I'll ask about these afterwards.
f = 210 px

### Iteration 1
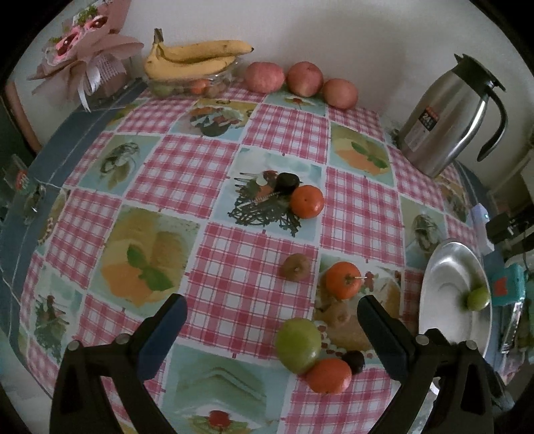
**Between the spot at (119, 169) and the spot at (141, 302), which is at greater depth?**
The spot at (119, 169)

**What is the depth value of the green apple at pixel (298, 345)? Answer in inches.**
5.8 inches


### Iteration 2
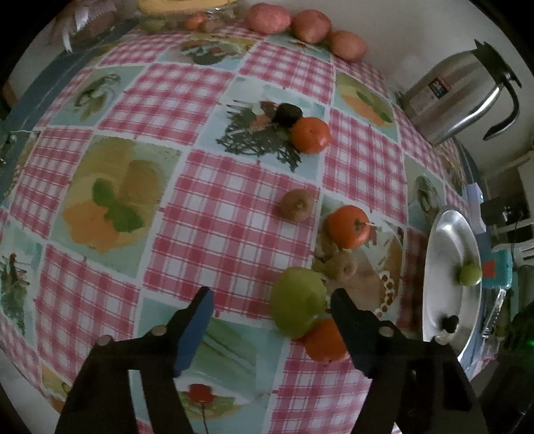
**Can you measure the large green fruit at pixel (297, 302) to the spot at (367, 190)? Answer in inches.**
5.7 inches

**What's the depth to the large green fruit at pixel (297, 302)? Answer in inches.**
5.0 inches


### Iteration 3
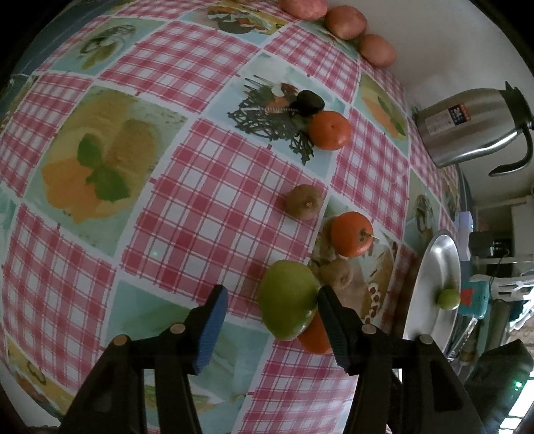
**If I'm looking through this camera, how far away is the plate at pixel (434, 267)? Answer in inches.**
9.7 inches

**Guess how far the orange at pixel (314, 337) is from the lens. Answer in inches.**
4.9 inches

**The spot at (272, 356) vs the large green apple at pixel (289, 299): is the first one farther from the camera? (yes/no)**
Yes

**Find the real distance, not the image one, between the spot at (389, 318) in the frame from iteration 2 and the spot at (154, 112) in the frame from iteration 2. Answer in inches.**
12.8 inches

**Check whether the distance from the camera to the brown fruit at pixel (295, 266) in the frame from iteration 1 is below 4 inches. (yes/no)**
No


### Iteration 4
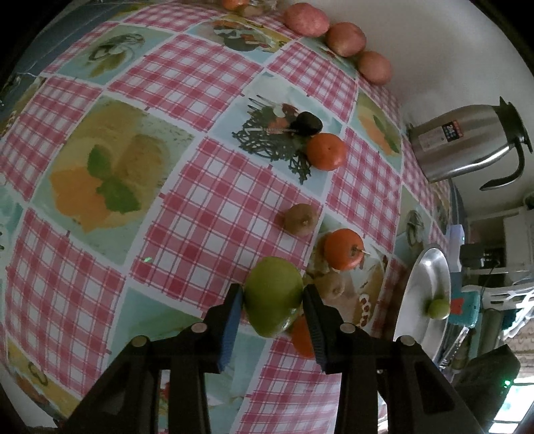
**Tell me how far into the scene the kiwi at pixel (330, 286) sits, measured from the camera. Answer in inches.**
6.2 inches

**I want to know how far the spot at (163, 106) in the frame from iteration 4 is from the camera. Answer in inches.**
5.2 inches

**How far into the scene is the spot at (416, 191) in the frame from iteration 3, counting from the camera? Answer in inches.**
9.3 inches

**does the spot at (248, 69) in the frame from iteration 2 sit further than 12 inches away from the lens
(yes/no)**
No

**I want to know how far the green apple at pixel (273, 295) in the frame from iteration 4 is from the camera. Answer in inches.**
4.5 inches

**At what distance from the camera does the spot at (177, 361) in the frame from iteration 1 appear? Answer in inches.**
6.0 inches

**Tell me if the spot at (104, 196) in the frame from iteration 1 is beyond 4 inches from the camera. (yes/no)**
Yes

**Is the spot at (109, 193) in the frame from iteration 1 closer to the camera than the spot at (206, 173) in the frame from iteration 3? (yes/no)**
No

